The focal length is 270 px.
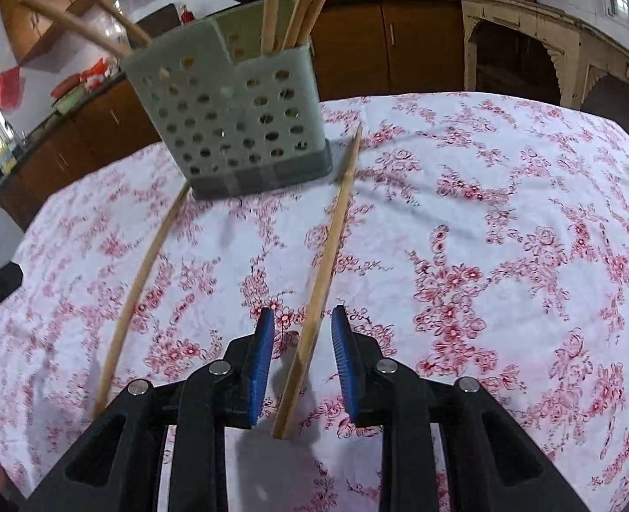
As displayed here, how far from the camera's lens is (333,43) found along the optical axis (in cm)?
96.0

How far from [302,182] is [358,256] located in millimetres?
84

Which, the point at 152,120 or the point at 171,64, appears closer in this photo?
the point at 171,64

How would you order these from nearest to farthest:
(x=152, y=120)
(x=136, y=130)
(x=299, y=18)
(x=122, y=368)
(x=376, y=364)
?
(x=376, y=364) < (x=299, y=18) < (x=122, y=368) < (x=152, y=120) < (x=136, y=130)

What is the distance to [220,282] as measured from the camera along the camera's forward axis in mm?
167

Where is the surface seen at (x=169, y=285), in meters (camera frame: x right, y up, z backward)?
(-0.101, -0.022, -0.173)

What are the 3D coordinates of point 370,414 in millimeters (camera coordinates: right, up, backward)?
(16, -45, -68)

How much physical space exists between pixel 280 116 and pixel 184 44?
8.2 centimetres

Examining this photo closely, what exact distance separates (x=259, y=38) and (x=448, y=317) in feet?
0.75

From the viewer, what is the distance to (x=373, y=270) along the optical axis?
152 millimetres

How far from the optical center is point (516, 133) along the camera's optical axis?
213 mm

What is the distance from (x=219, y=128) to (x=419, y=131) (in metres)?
0.18

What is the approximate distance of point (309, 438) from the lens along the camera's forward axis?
10.5cm

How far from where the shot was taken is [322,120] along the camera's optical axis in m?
0.18

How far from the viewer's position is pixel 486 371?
4.15 inches

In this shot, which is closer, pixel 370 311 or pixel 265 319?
pixel 265 319

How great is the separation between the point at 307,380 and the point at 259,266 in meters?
0.08

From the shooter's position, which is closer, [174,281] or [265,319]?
[265,319]

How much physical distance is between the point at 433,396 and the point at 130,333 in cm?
18.4

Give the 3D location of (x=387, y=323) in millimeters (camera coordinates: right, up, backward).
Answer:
(37, -34, -132)

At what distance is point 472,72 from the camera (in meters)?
0.93

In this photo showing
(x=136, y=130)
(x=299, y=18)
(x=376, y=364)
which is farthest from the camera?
(x=136, y=130)

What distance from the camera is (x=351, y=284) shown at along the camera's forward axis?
0.492 ft
